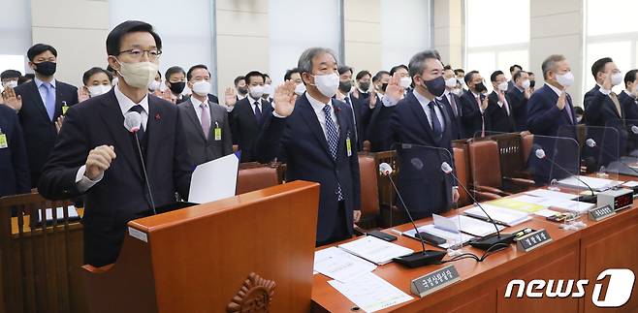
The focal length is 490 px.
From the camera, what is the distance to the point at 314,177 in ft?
7.86

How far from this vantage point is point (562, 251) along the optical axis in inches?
82.7

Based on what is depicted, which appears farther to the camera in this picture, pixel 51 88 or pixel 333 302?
pixel 51 88

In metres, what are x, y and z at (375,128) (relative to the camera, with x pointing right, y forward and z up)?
(0.49, 4.23, 0.24)

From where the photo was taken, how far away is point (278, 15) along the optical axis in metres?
8.23

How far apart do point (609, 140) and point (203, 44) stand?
583 centimetres

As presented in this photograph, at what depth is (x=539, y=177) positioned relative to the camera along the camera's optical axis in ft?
10.0

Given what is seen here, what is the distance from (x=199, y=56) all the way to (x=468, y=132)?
415 centimetres

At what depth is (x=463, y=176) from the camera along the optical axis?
3258 mm

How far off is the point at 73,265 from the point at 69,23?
191 inches

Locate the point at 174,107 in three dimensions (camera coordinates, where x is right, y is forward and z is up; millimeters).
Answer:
(-532, 1782, 181)

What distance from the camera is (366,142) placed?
5.03 m

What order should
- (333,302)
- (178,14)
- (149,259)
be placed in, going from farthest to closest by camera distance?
(178,14), (333,302), (149,259)

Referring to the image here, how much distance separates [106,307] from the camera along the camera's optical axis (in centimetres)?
112

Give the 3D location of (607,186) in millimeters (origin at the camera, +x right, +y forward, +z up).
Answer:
(1736, 2924, -181)

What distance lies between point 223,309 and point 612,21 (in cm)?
916

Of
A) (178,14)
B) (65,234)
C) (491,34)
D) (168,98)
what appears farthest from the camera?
(491,34)

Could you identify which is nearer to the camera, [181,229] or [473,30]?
[181,229]

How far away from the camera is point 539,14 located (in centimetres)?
891

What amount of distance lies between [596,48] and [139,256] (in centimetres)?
925

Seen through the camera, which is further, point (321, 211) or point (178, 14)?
point (178, 14)

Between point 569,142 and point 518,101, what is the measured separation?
13.6 feet

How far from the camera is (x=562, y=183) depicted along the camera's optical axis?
112 inches
